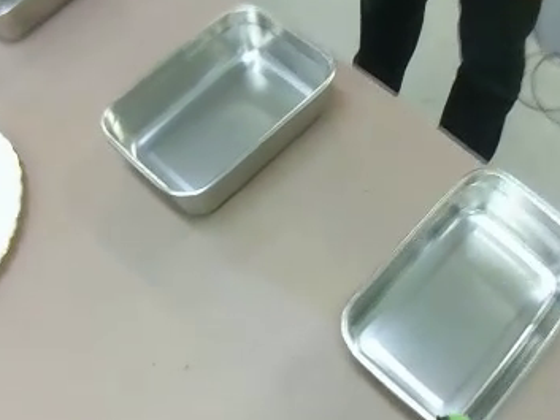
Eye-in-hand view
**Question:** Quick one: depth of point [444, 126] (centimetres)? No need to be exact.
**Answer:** 132 cm

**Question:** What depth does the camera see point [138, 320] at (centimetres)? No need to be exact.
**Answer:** 45 cm

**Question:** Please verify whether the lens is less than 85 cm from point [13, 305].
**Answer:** yes

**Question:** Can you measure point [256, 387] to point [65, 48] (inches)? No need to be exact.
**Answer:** 16 in

